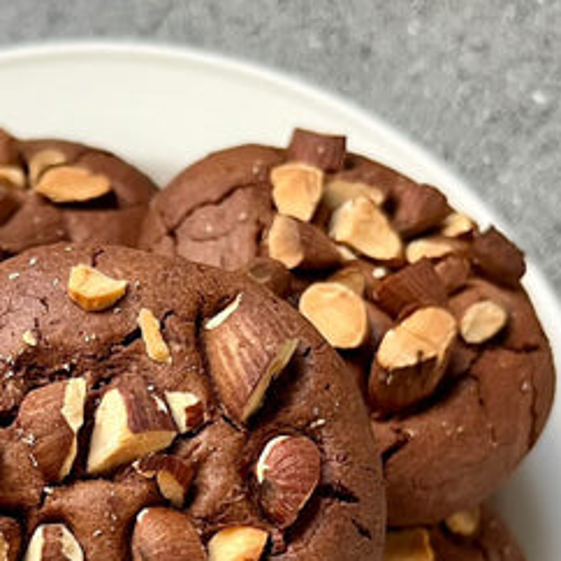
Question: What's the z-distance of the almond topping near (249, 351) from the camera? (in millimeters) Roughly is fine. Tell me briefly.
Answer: That's 320 mm.

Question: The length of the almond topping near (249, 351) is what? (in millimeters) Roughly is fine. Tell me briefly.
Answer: It's about 20 mm long.

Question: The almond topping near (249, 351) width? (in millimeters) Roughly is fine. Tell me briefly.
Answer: 14 mm wide.

